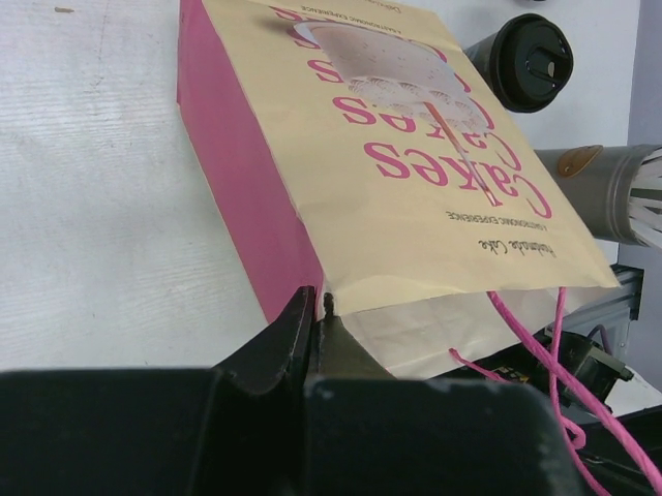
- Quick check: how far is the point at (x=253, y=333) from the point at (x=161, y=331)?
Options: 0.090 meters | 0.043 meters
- 0.090 meters
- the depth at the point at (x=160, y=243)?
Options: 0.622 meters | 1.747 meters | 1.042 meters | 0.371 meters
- 0.371 meters
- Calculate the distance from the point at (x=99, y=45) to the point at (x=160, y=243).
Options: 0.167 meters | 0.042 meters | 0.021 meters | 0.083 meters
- 0.167 meters
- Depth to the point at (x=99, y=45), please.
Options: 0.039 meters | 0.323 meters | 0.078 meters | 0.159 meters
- 0.323 meters
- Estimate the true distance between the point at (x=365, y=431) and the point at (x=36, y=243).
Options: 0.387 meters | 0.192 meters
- 0.387 meters
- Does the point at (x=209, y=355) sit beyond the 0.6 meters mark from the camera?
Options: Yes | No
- No
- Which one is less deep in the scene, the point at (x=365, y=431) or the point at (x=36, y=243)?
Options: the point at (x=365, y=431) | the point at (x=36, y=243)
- the point at (x=365, y=431)
